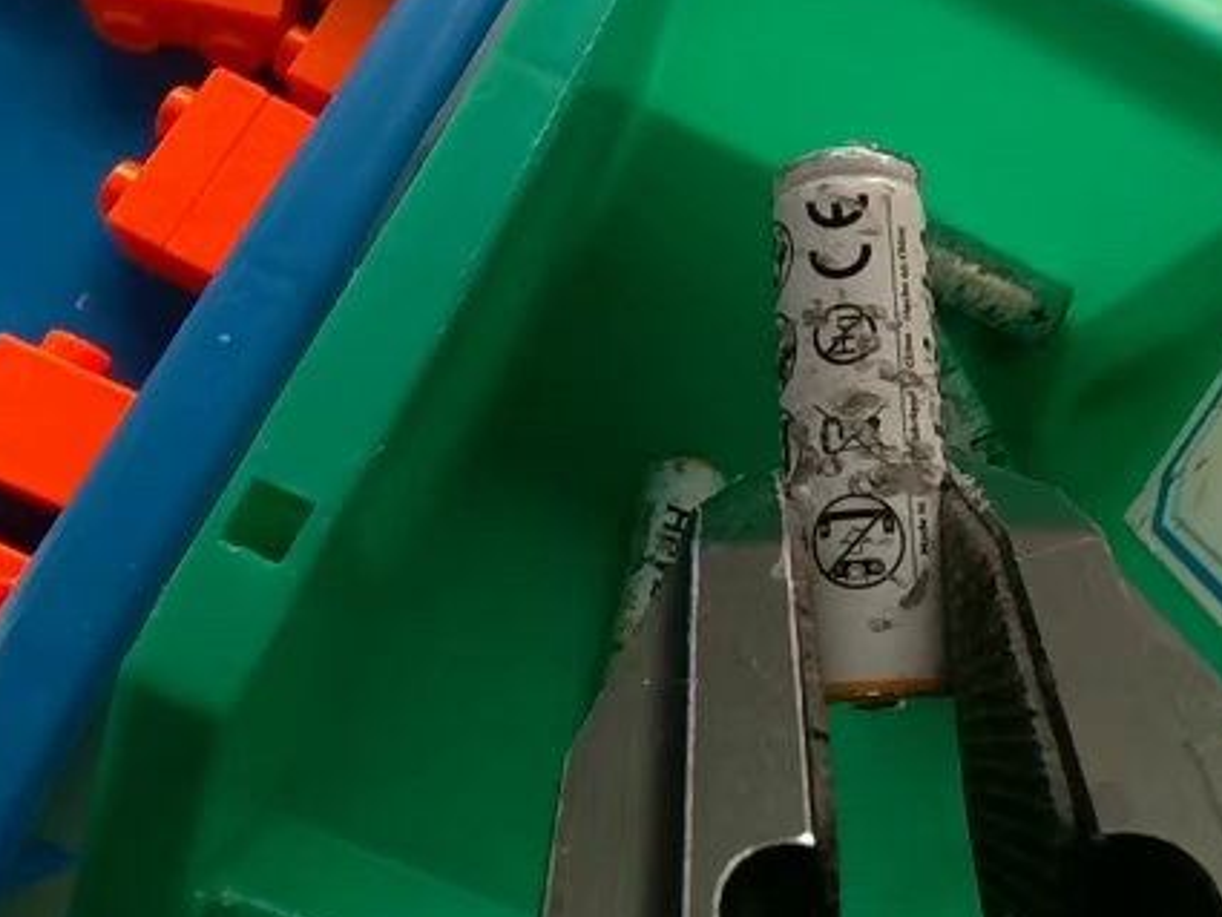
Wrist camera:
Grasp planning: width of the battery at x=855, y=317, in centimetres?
1.4 centimetres
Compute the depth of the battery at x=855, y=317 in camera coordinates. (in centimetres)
11.0 centimetres
